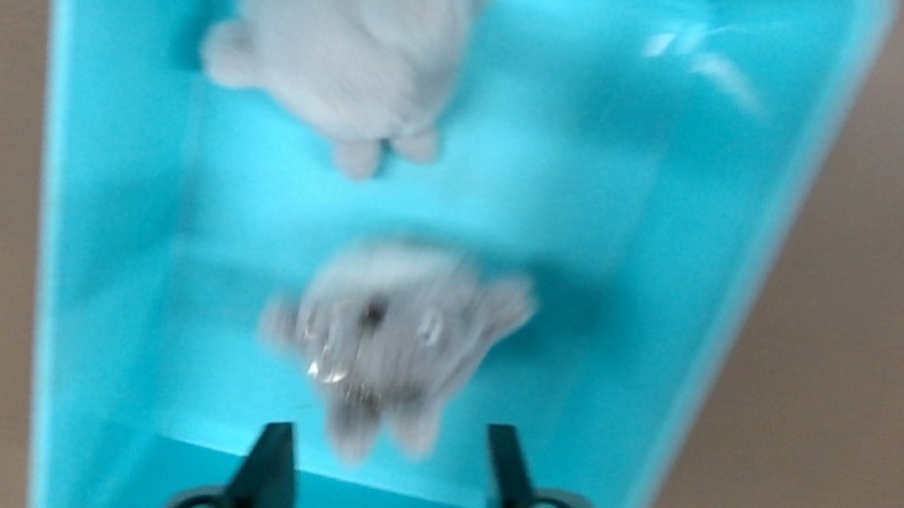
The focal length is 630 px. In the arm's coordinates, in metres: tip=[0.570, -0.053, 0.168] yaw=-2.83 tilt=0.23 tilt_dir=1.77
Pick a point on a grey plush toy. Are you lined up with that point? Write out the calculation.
Grey plush toy: pixel (395, 324)
Spot straight below the gripper: (410, 296)
Gap right in the picture ≈ -0.007 m
Gap up in the picture ≈ -0.011 m
Picture right, in the arm's axes = (cos(yaw), sin(yaw)) = (cos(-2.83), sin(-2.83)) = (-0.952, -0.307)
Picture up, in the arm's axes = (-sin(yaw), cos(yaw)) = (0.307, -0.952)
Move = gap right × picture right + gap up × picture up = -0.007 × (-0.952, -0.307) + (-0.011) × (0.307, -0.952) = (0.003, 0.013) m
Goal = tip + move = (0.570, -0.053) + (0.003, 0.013) = (0.573, -0.040) m
Distance to move = √(0.003² + 0.013²) = 0.013 m
Lined up (within 0.02 m)? 0.013 < 0.02, so yes
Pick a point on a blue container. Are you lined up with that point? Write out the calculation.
Blue container: pixel (668, 59)
Spot straight below the gripper: (410, 296)
Gap right in the picture ≈ 0.119 m
Gap up in the picture ≈ 0.100 m
Picture right, in the arm's axes = (cos(yaw), sin(yaw)) = (cos(-2.83), sin(-2.83)) = (-0.952, -0.307)
Picture up, in the arm's axes = (-sin(yaw), cos(yaw)) = (0.307, -0.952)
Move = gap right × picture right + gap up × picture up = 0.119 × (-0.952, -0.307) + 0.100 × (0.307, -0.952) = (-0.083, -0.132) m
Goal = tip + move = (0.570, -0.053) + (-0.083, -0.132) = (0.487, -0.185) m
Distance to move = √((-0.083)² + (-0.132)²) = 0.156 m
Lined up (within 0.02 m)? 0.156 ≥ 0.02, so no
